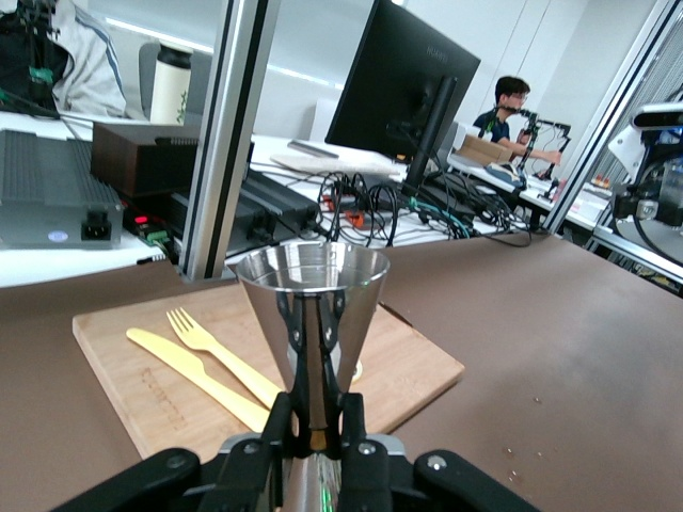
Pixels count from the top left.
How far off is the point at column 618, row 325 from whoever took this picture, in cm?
Roughly 82.7 cm from the viewpoint.

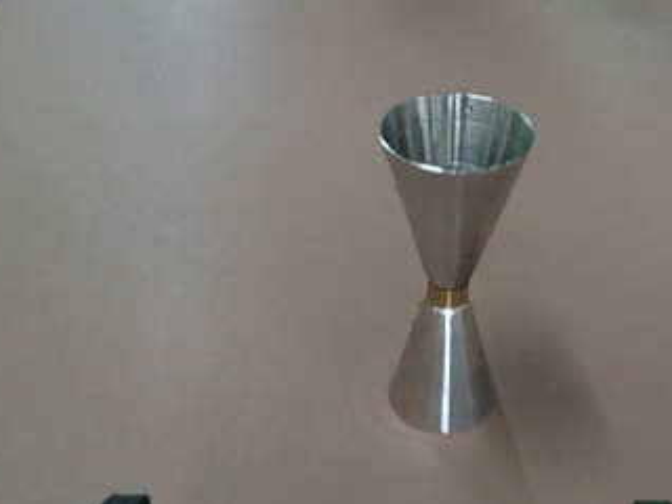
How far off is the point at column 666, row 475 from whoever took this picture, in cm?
Roughly 27.7 cm from the viewpoint.

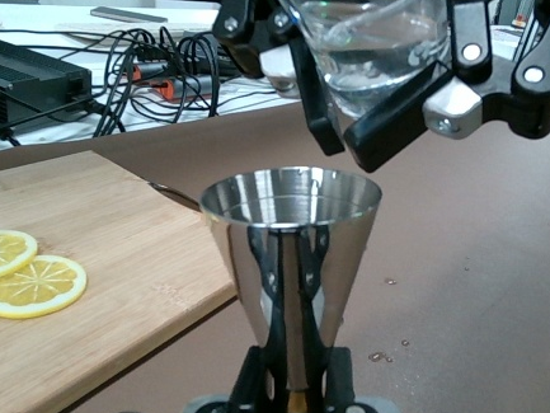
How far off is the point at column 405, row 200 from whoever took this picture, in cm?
Roughly 58.2 cm from the viewpoint.

